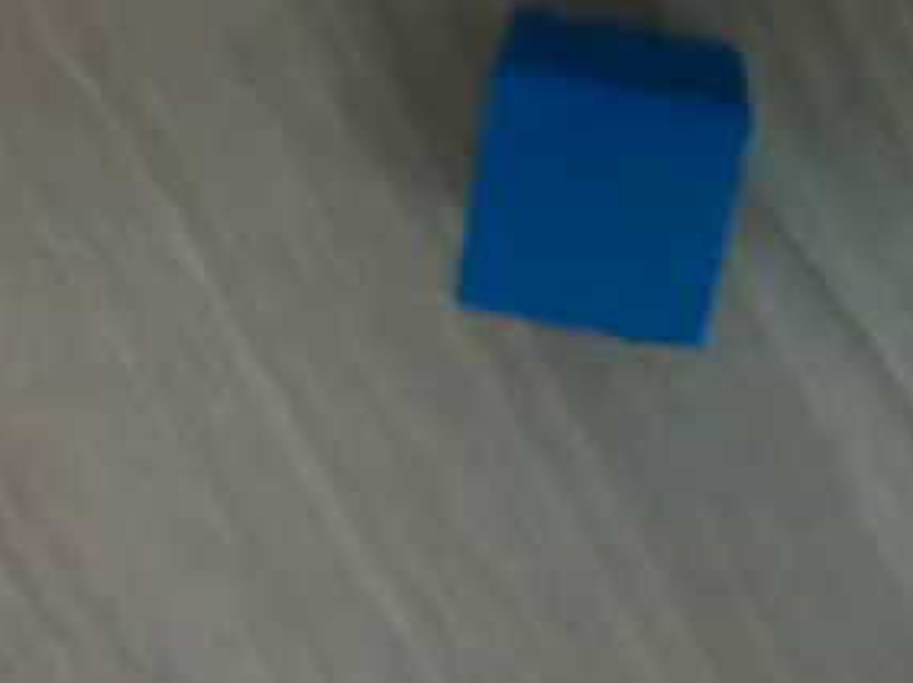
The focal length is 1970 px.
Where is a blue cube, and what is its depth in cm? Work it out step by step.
Pixel: (616, 127)
Opposite edges: (482, 153), (733, 202)
Apparent size = √((733 - 482)² + (202 - 153)²) = 256 px
Physical size ≈ 2.4 cm
Distance from the camera = focal length · physical size / apparent size = 1970 · 2.4 / 256 = 18.5 cm
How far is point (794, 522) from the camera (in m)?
0.232
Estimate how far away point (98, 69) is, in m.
0.211
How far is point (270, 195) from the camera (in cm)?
21.6
